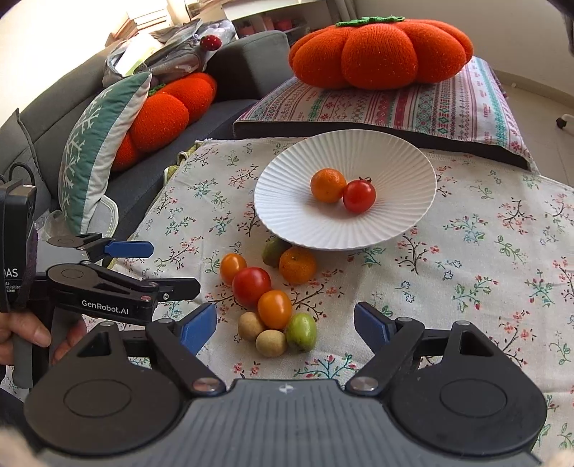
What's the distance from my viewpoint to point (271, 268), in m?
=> 0.296 m.
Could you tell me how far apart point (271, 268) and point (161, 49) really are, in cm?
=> 68.9 cm.
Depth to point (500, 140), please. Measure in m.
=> 0.254 m.
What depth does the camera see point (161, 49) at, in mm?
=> 531 mm.
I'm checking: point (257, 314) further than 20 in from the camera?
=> No.
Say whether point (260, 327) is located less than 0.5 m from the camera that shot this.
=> Yes.
